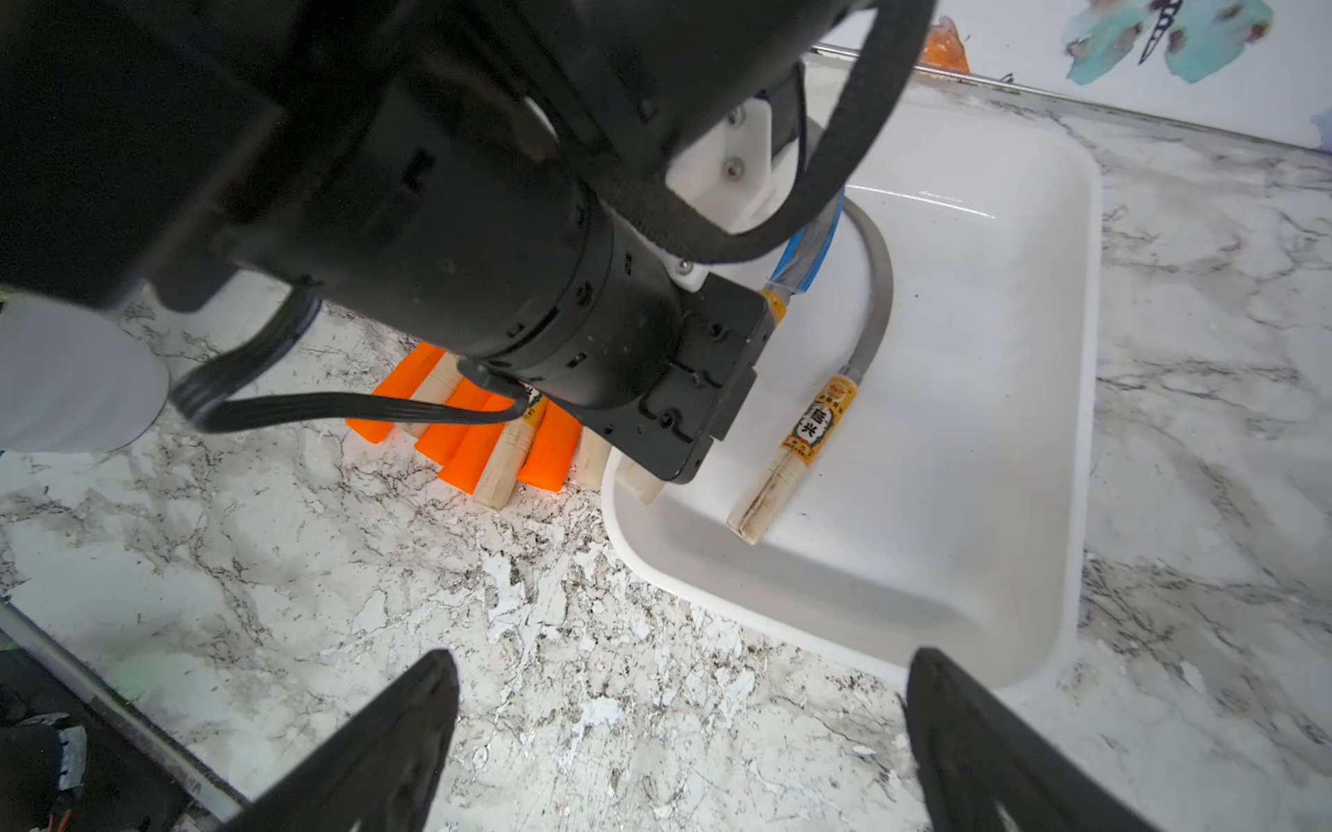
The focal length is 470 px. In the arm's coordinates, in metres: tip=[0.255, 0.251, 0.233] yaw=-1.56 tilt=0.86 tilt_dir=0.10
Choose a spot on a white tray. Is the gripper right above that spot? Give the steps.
White tray: pixel (923, 544)
Going straight down, the gripper lands at: (703, 638)
Gap right in the image: about 0.144 m
Gap up in the image: about 0.054 m
Image right, in the arm's axes = (cos(yaw), sin(yaw)) = (cos(-1.56), sin(-1.56)) = (0.011, -1.000)
Image up, in the arm's axes = (-sin(yaw), cos(yaw)) = (1.000, 0.011)
Move = gap right * image right + gap up * image up = 0.144 * (0.011, -1.000) + 0.054 * (1.000, 0.011) = (0.056, -0.143) m
New position = tip + move = (0.255, 0.251) + (0.056, -0.143) = (0.311, 0.108) m
Distance to move = sqrt(0.056^2 + (-0.143)^2) = 0.154 m
Lined up (within 0.02 m)? 0.154 >= 0.02, so no
